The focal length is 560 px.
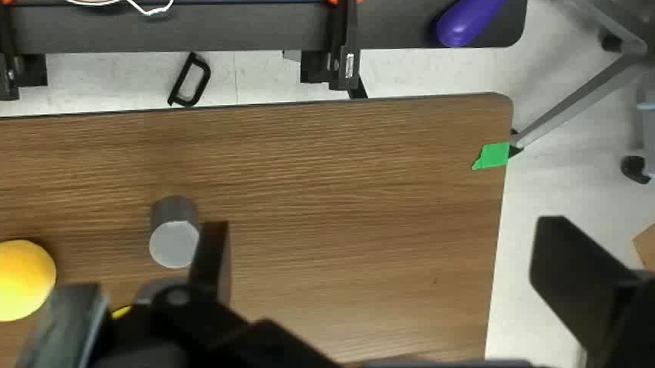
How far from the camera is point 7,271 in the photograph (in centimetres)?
43.3

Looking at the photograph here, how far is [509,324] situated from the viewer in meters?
1.604

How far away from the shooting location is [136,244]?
0.505m

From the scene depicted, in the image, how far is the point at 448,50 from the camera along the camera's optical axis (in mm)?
1319

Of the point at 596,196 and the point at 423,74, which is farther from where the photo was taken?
the point at 596,196

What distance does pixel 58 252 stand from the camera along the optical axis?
1.604 ft

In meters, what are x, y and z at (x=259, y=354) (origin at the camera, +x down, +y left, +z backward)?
(0.027, 0.011, -0.089)

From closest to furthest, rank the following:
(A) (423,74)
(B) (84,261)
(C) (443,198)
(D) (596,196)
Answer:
(B) (84,261), (C) (443,198), (A) (423,74), (D) (596,196)

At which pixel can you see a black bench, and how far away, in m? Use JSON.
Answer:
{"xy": [252, 29], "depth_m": 0.497}

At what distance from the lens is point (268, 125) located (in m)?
0.506

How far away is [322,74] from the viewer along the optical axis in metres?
0.539

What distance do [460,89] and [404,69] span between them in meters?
0.154

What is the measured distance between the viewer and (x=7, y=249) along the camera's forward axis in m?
0.444

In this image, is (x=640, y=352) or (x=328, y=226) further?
(x=328, y=226)

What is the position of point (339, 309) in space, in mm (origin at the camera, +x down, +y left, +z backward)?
(130, -12, -580)

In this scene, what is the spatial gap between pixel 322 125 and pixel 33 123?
0.252m

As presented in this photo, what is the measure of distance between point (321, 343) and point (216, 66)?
748 millimetres
